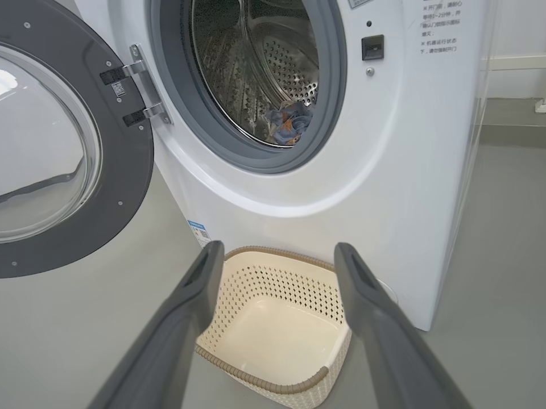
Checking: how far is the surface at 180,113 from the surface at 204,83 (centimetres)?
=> approx 7.6 centimetres
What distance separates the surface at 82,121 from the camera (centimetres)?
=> Looks like 43.0 centimetres.
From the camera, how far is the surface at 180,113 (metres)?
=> Depth: 0.495 metres.
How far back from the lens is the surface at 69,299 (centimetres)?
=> It's about 76.0 centimetres away.
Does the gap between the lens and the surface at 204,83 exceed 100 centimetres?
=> No
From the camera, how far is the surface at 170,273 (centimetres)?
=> The surface at 170,273 sits about 74.6 centimetres away.
